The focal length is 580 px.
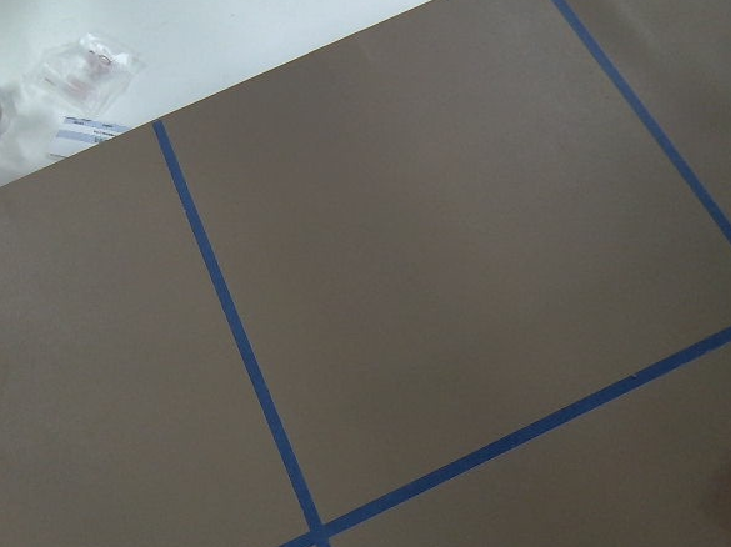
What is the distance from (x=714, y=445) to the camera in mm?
433

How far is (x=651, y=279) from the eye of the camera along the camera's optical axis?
476 mm

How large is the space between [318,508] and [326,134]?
1.071ft

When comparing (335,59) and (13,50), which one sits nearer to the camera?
(335,59)

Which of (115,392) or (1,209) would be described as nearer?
(115,392)

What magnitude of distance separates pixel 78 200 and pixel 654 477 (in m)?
0.541

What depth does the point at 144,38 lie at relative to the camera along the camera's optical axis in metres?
0.683

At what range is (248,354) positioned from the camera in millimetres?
481

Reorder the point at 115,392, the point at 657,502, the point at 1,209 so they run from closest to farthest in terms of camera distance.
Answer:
the point at 657,502, the point at 115,392, the point at 1,209

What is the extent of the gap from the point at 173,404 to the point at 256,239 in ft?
0.513

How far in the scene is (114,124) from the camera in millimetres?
653

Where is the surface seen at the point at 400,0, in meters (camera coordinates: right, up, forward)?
(0.039, 0.305, 0.654)

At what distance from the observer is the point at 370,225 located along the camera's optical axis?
51.0 cm

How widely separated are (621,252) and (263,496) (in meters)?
0.351

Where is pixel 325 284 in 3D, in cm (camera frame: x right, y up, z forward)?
(-3.4, -0.9, 49.6)

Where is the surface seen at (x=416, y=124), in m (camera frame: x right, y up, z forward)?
(0.047, 0.138, 0.539)

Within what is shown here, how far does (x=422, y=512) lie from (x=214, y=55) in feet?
1.748

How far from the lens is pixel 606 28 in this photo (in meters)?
0.555

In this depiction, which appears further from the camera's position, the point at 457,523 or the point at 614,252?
the point at 614,252

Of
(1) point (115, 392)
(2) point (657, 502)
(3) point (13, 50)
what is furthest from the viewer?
(3) point (13, 50)

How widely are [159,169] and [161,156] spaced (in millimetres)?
13

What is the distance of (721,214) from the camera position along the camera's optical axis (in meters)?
0.489

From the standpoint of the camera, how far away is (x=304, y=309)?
0.490 metres
